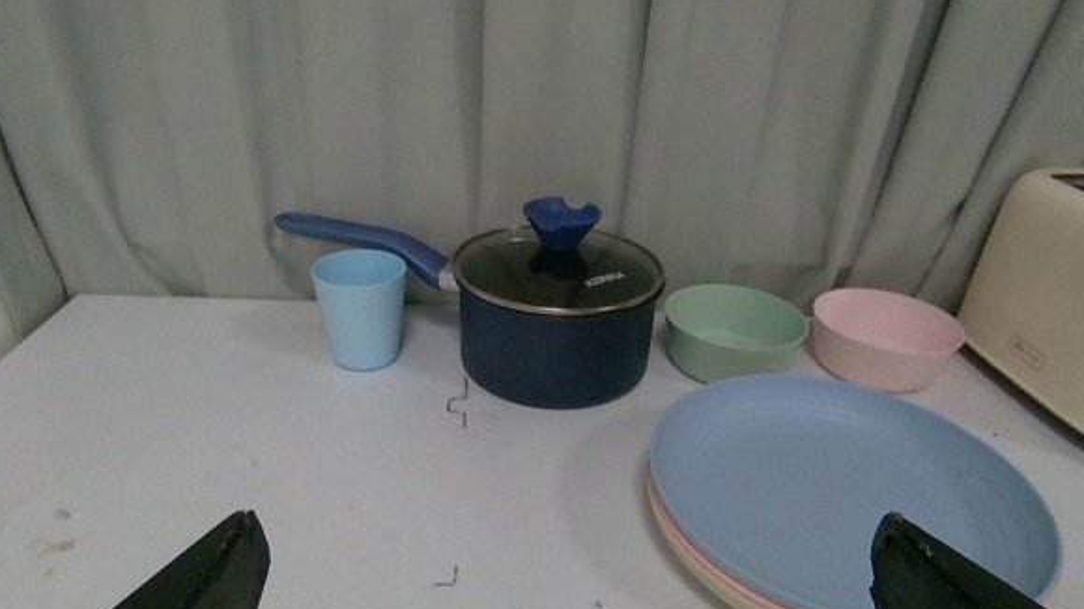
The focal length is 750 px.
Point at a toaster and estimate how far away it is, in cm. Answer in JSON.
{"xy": [1023, 303], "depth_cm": 60.2}
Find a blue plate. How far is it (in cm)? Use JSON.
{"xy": [778, 471], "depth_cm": 50.5}
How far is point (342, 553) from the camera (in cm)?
44.5
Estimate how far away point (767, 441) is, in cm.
52.5
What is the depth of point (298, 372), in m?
0.622
